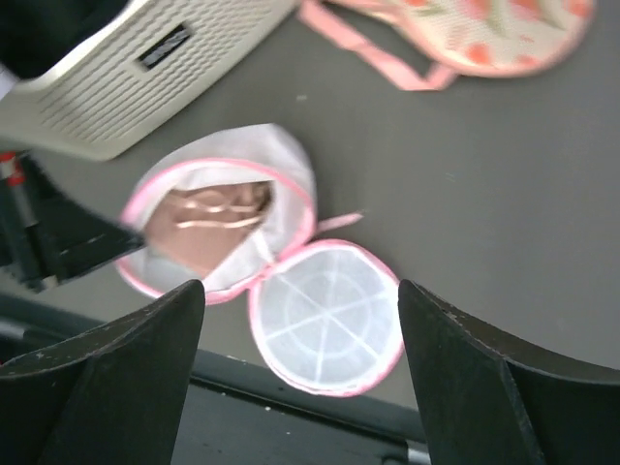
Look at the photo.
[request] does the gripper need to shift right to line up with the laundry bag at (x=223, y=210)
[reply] nope
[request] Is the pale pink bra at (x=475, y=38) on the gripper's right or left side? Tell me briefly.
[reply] Right.
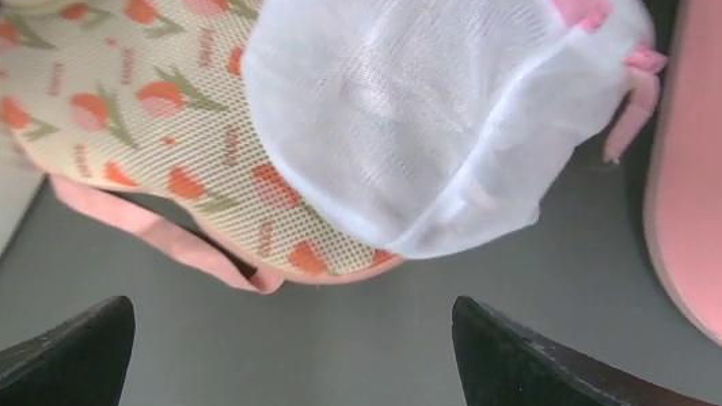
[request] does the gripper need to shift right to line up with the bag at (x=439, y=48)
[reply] yep
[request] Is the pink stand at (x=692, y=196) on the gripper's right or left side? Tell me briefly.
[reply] Right.
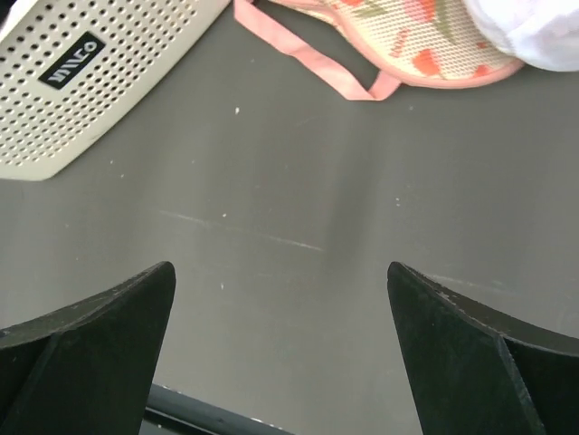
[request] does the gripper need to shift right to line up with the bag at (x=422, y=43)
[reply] yep
